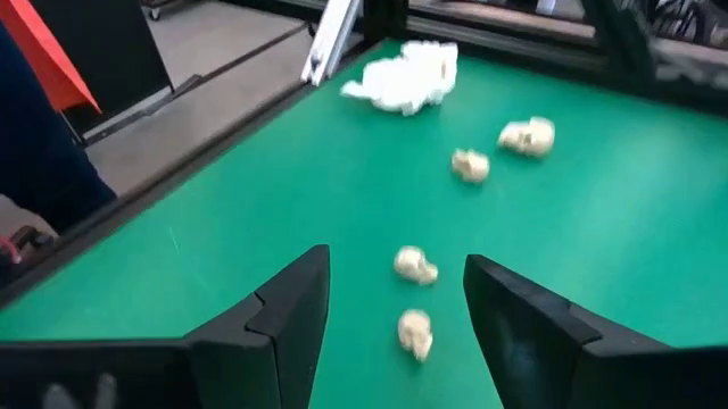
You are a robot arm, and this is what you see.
Question: what depth is the white papery wad at (405,75) at
I need it in centimetres. Leave out the unit.
Answer: 26.5

Question: what depth is the surface at (201,78) at
I need it in centimetres. Leave out the unit.
Answer: 202.9

Question: what depth is the surface at (358,61) at
I need it in centimetres. Leave out the unit.
Answer: 33.4

Question: what depth is the surface at (290,240) at
I need it in centimetres. Leave out the unit.
Answer: 19.2

